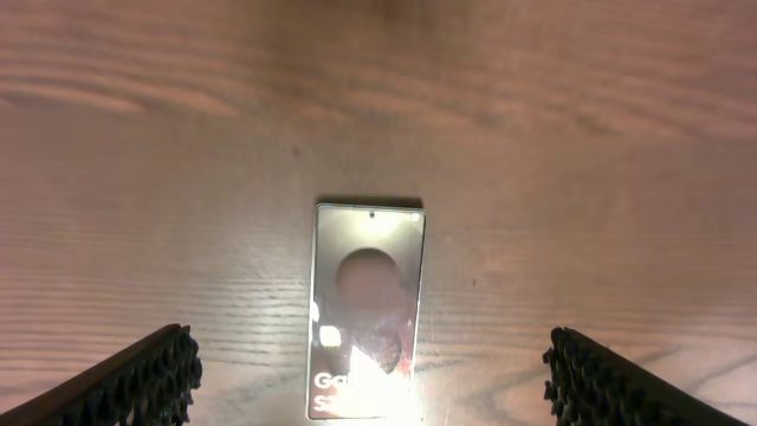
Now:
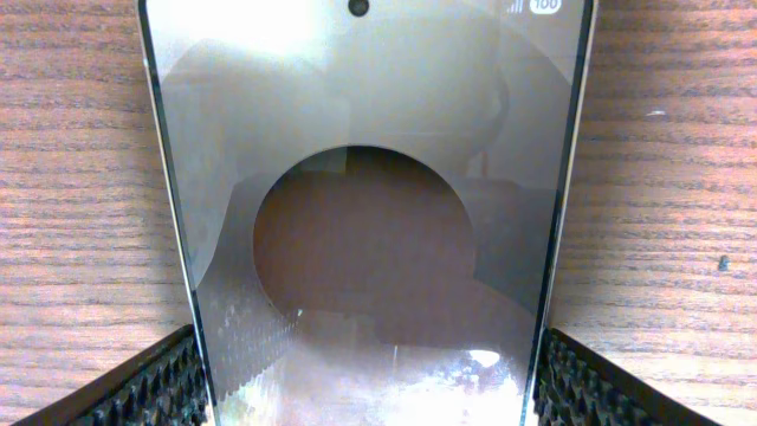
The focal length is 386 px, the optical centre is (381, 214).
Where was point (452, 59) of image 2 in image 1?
[394, 228]
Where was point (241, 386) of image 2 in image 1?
[322, 328]
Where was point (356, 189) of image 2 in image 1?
[367, 260]
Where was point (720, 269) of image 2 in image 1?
[473, 284]
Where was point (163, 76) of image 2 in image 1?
[318, 229]
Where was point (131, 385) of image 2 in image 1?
on the gripper
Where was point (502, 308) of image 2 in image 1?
[408, 296]
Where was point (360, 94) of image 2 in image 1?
[370, 235]
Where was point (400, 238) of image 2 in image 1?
[378, 274]
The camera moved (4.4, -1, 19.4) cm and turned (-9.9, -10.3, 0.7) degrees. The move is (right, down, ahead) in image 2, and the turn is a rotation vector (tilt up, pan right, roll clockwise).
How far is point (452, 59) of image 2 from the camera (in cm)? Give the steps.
Same point in image 1: (394, 228)
Lens distortion: small
With the camera's turn undone = (394, 228) rotated by (9.9, 10.3, -0.7) degrees = (465, 160)
Parallax in y = 160 - 59 = 101 px
Pixels from centre = 160 - 214 = -54 px
Depth = (focal length * move down - pixels from centre * move ahead) / parallax = (386 * (-1) - (-54) * 19.4) / 101 = (-386 - (-1047.6)) / 101 = 661.6 / 101 = 6.6 cm
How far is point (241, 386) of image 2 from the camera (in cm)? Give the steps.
Same point in image 1: (322, 328)
Lens distortion: small
With the camera's turn undone = (322, 328) rotated by (9.9, 10.3, -0.7) degrees = (394, 258)
Parallax in x = 394 - 241 = 153 px
Pixels from centre = 394 - 381 = 13 px
Depth = (focal length * move right - pixels from centre * move ahead) / parallax = (386 * 4.4 - 13 * 19.4) / 153 = (1698.4 - 252.2) / 153 = 1446.2 / 153 = 9.5 cm
